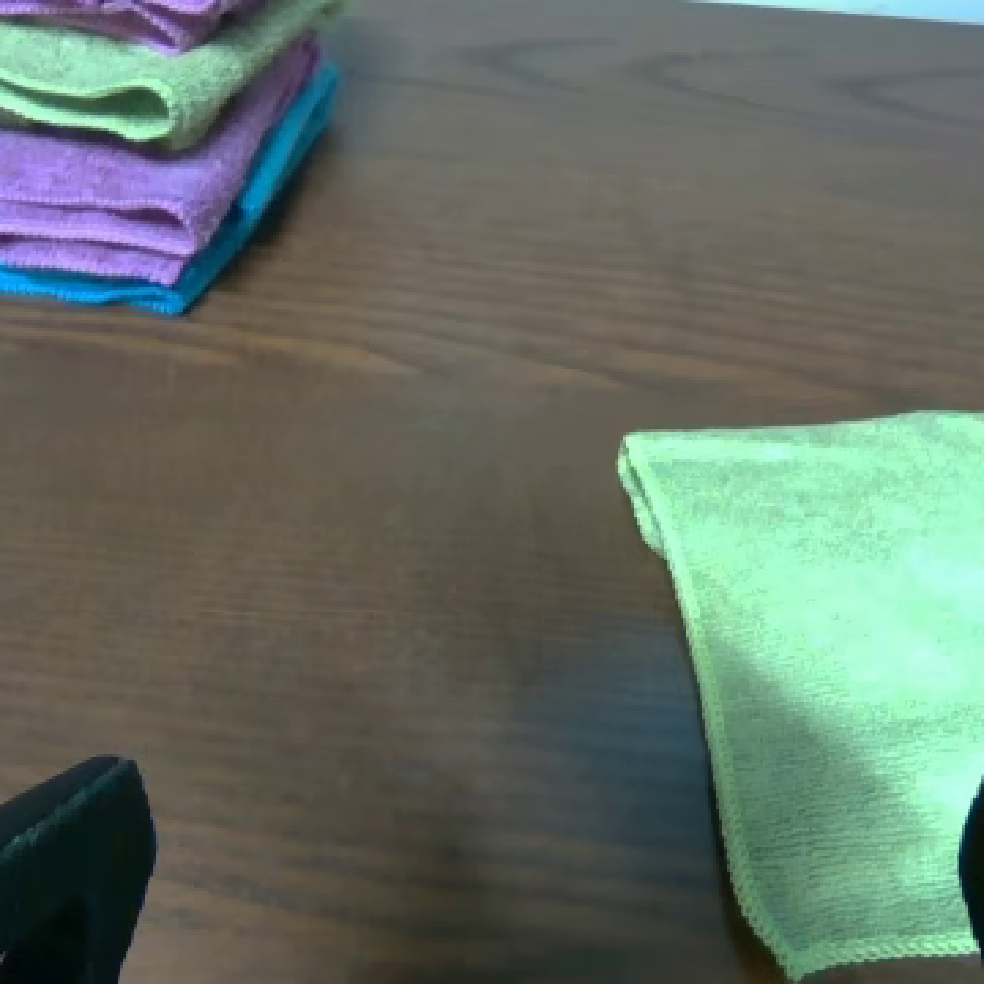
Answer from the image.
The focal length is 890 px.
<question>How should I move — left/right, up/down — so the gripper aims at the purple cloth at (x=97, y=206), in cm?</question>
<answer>left 15.5 cm; up 2.8 cm</answer>
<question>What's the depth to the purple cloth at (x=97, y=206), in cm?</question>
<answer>30.0 cm</answer>
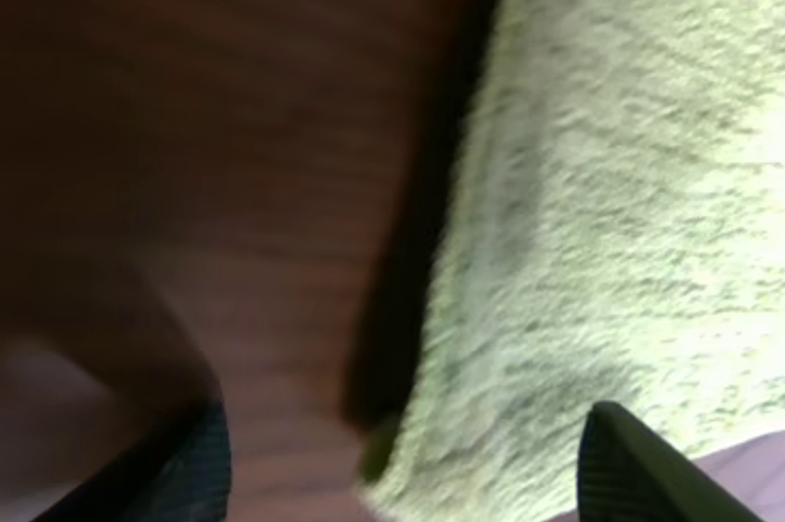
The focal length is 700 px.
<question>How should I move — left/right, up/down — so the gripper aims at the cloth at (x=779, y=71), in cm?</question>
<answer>right 8.0 cm; up 3.1 cm</answer>
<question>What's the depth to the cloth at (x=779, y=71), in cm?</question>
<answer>14.4 cm</answer>
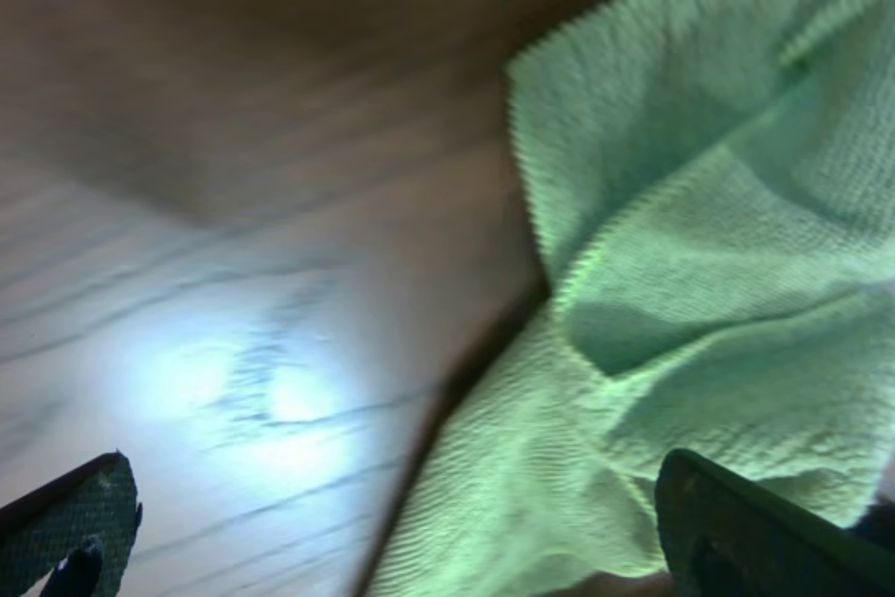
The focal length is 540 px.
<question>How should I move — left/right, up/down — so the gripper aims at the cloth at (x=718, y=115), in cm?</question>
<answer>right 9.4 cm; up 5.5 cm</answer>
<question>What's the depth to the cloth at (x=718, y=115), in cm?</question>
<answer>15.2 cm</answer>
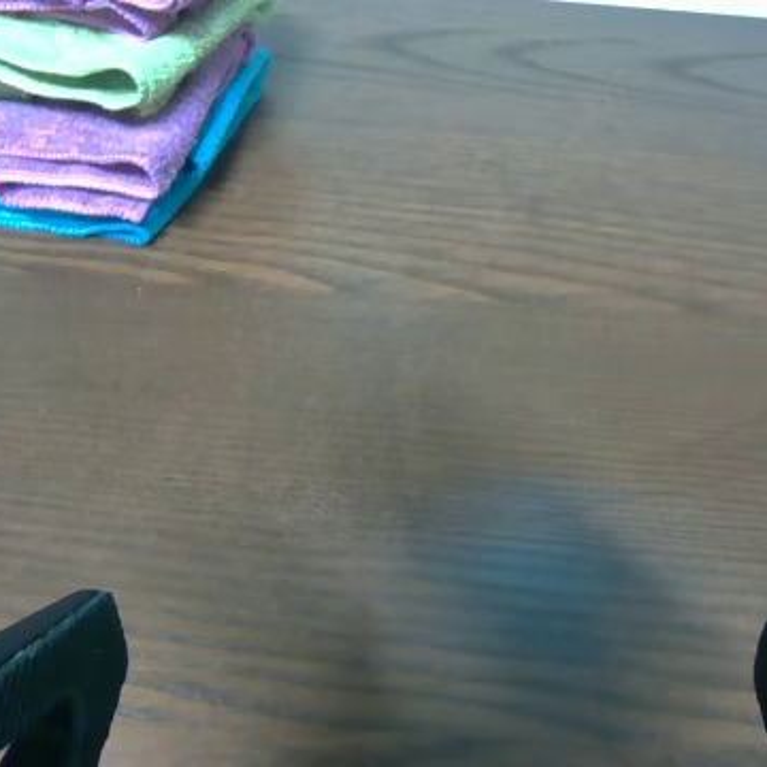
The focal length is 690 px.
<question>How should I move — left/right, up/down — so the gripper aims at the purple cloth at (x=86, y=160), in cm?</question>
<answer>left 15.3 cm; up 2.8 cm</answer>
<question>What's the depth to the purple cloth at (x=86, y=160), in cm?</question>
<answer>30.0 cm</answer>
